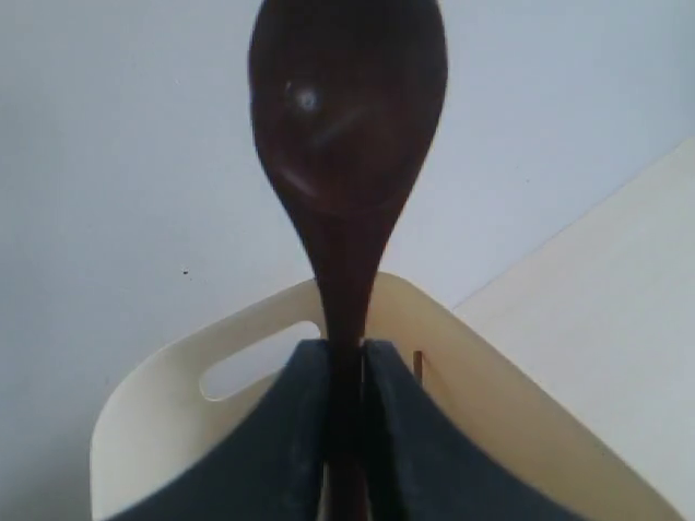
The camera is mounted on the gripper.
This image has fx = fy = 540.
1. How long would a straight line from the cream bin at (511, 413) to the surface at (339, 158) be? [m] Just the number.
0.193
2. Could you estimate how far the surface at (310, 156) is from the camera? [m] Just the number.
0.095
3. Estimate how far from the lens the cream bin at (511, 413) is. [m] Just the number.
0.250
4. Say whether the surface at (184, 90) is located less than 0.4 m from the camera that shot this. (Y/N)
Y
